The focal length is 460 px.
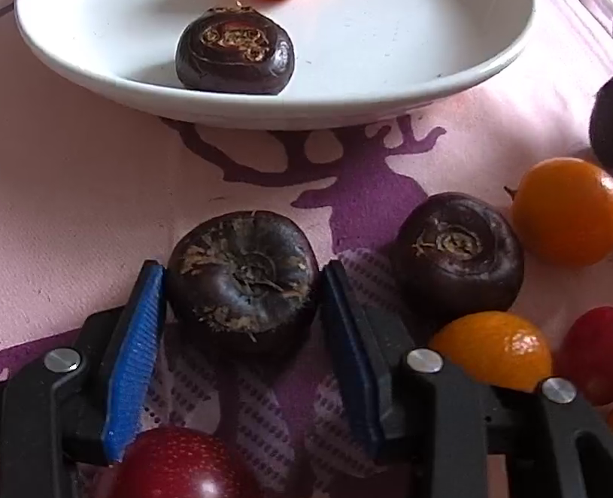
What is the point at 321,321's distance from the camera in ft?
0.40

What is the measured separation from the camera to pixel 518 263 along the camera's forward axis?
12.6 cm

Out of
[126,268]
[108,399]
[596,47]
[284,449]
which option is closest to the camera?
[108,399]

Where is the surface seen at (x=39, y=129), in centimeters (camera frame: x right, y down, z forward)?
(-10.8, -4.6, 16.1)

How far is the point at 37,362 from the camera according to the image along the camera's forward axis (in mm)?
75

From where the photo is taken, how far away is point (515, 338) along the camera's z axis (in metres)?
0.10

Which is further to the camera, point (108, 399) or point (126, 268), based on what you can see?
point (126, 268)

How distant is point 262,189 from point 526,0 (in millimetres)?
147

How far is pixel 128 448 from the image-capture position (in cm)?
8.8

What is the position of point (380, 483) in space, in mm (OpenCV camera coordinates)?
(22, 64, 113)

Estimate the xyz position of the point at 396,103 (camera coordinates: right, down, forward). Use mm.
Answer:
(27, -41, 128)

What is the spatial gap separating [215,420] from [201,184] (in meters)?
0.08

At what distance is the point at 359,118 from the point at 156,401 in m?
0.10

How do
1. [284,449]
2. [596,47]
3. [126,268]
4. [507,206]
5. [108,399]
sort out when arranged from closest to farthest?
[108,399] → [284,449] → [126,268] → [507,206] → [596,47]

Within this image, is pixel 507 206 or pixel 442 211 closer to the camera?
pixel 442 211

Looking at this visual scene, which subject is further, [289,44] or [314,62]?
[314,62]

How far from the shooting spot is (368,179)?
16.0cm

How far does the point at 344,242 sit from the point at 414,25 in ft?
0.38

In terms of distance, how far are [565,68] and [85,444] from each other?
24.9 cm

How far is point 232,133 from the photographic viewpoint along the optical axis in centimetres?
16.6

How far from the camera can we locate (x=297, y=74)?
172mm

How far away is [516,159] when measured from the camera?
0.17 metres

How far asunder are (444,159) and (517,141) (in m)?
0.04
